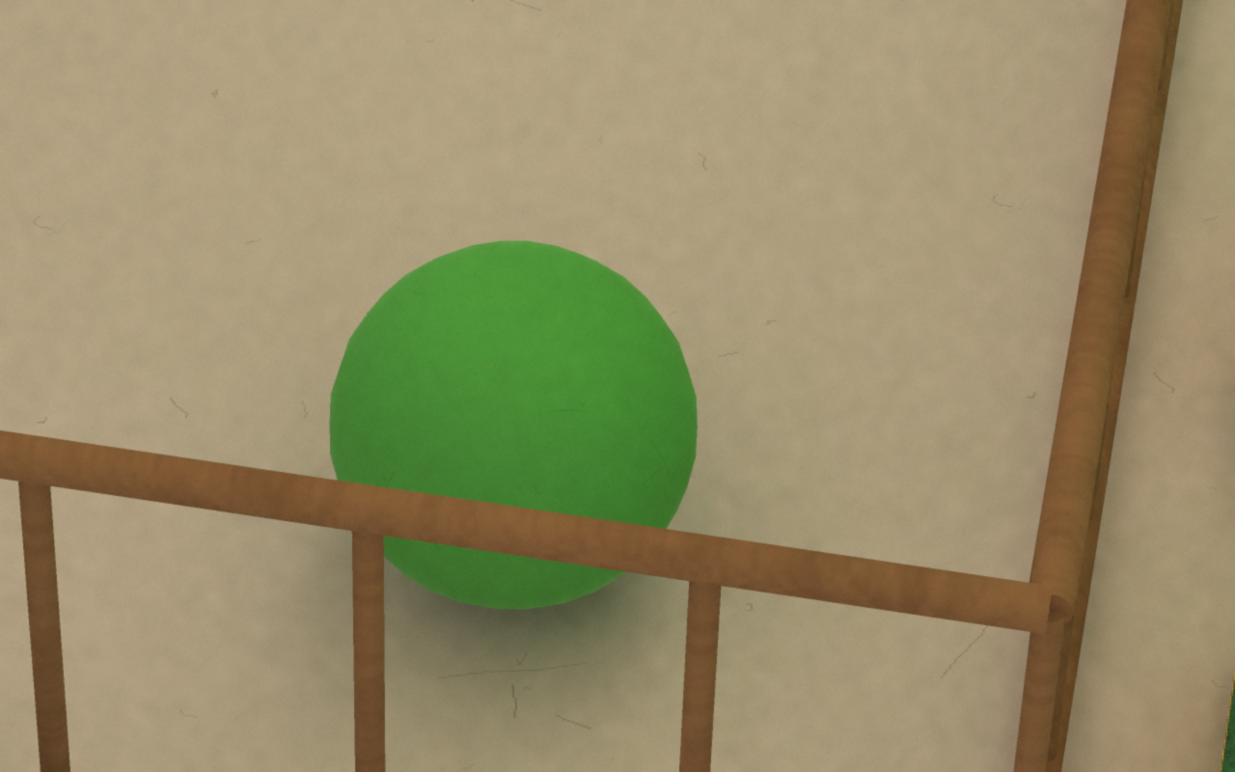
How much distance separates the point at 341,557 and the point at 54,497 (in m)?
0.047

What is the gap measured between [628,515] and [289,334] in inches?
3.62

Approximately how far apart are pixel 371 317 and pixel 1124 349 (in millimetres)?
131

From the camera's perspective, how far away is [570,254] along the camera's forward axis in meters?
0.884

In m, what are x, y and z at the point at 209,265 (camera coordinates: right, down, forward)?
(-0.067, -0.020, 0.950)

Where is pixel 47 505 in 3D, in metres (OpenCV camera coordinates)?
(-0.078, 0.016, 0.796)

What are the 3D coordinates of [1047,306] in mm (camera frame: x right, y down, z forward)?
(71, -13, 949)

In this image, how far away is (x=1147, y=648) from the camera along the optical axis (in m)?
0.899

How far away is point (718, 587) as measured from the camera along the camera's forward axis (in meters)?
0.784

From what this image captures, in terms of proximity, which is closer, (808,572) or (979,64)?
(808,572)

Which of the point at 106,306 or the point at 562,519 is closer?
the point at 562,519

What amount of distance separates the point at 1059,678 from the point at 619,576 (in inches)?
2.88

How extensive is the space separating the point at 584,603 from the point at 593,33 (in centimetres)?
12.8

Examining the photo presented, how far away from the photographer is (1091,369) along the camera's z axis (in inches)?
31.60

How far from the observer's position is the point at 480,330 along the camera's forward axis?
0.865 m

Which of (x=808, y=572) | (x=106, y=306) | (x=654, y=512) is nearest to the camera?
(x=808, y=572)

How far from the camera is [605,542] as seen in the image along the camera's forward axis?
0.779 metres

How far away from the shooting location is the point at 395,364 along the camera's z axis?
2.851ft

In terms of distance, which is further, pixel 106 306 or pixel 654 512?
pixel 106 306

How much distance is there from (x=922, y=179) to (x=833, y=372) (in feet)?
0.154

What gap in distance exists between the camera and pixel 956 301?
94.9cm

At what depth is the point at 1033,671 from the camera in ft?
2.571

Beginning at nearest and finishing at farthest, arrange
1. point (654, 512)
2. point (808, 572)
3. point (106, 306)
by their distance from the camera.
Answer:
point (808, 572), point (654, 512), point (106, 306)
